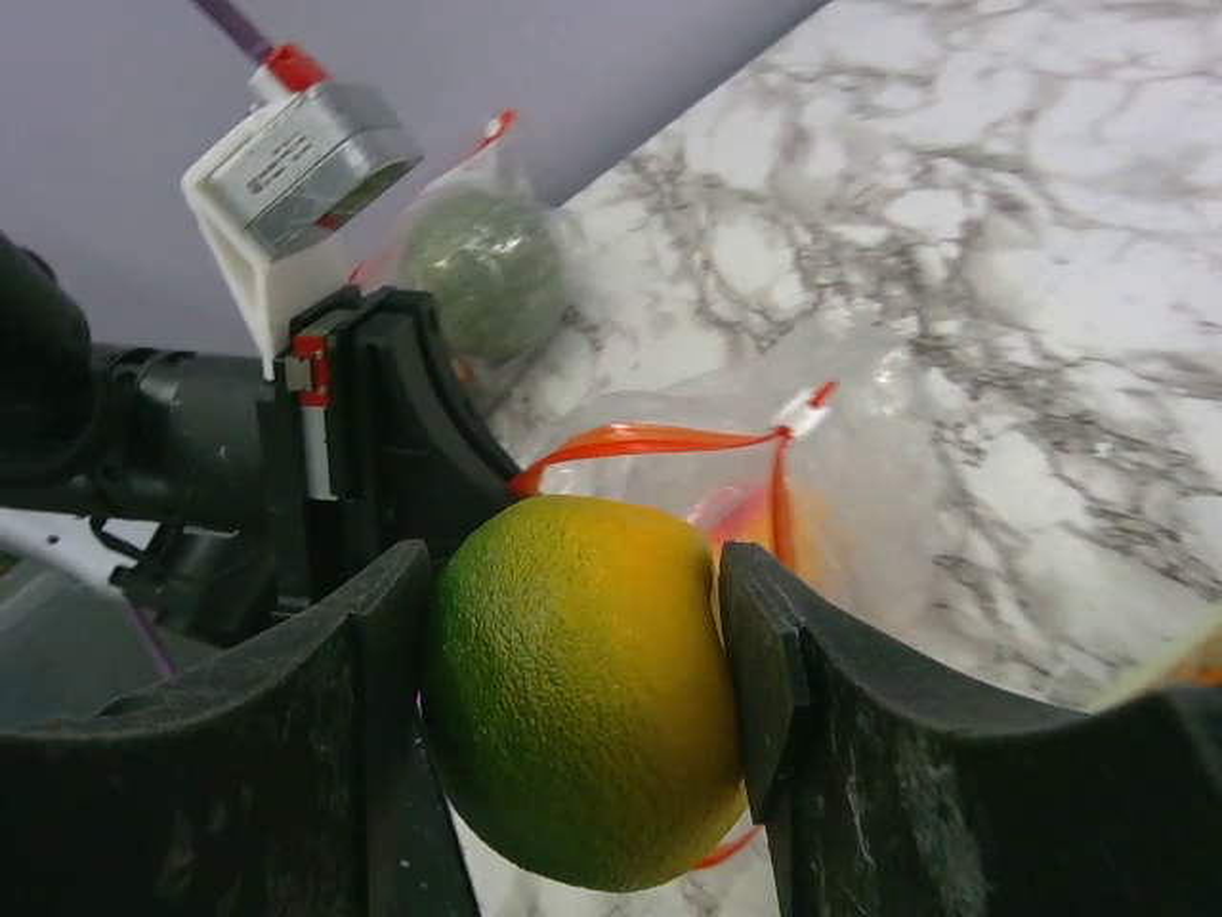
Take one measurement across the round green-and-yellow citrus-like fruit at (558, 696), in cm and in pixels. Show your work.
Real size ≈ 5.1 cm
Edges: (422, 713), (729, 675)
Size in the image = √((729 − 422)² + (713 − 675)²) = 309 px
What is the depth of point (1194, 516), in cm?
33.8
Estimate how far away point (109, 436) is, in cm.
21.7
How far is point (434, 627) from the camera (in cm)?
12.7
